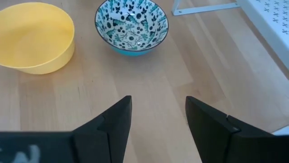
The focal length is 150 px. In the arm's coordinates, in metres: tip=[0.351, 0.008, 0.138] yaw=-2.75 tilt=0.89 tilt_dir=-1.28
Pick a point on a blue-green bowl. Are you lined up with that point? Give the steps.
Blue-green bowl: at (131, 25)
Going straight down, the gripper lands at: (139, 138)
Error right in the image ≈ -0.024 m
Error up in the image ≈ 0.202 m
Image right, in the arm's axes = (cos(yaw), sin(yaw)) = (cos(-2.75), sin(-2.75)) = (-0.924, -0.382)
Image up, in the arm's axes = (-sin(yaw), cos(yaw)) = (0.382, -0.924)
Move = error right × image right + error up × image up = -0.024 × (-0.924, -0.382) + 0.202 × (0.382, -0.924) = (0.099, -0.177) m
Target = tip + move = (0.351, 0.008) + (0.099, -0.177) = (0.450, -0.169) m
Length of the move = √(0.099² + (-0.177)²) = 0.203 m
Lined up (within 0.02 m)? 0.203 ≥ 0.02, so no
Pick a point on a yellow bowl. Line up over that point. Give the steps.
Yellow bowl: at (35, 36)
Going straight down, the gripper lands at: (139, 138)
Error right in the image ≈ -0.198 m
Error up in the image ≈ 0.168 m
Image right, in the arm's axes = (cos(yaw), sin(yaw)) = (cos(-2.75), sin(-2.75)) = (-0.924, -0.382)
Image up, in the arm's axes = (-sin(yaw), cos(yaw)) = (0.382, -0.924)
Move = error right × image right + error up × image up = -0.198 × (-0.924, -0.382) + 0.168 × (0.382, -0.924) = (0.247, -0.080) m
Target = tip + move = (0.351, 0.008) + (0.247, -0.080) = (0.598, -0.072) m
Length of the move = √(0.247² + (-0.080)²) = 0.260 m
Lined up before the move (within 0.02 m)? 0.260 ≥ 0.02, so no
